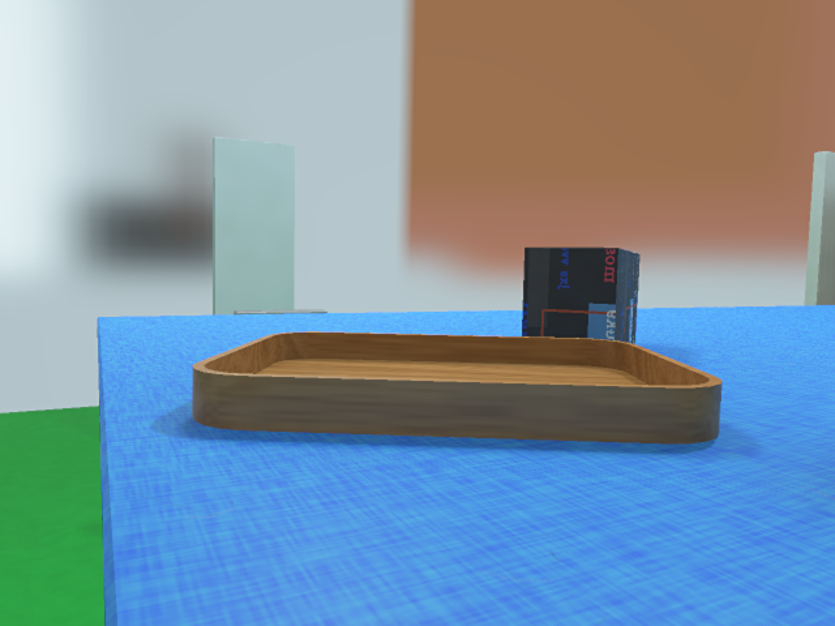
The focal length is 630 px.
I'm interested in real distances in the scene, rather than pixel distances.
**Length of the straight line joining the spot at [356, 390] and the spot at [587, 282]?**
Around 26.0 centimetres.

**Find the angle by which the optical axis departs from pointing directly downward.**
Around 86 degrees.

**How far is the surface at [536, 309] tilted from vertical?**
Around 0 degrees.

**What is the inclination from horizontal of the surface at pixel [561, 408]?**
Around 90 degrees.

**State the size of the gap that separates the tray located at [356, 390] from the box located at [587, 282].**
Around 4.2 centimetres.

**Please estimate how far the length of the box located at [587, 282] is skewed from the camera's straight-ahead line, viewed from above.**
Around 25 degrees.

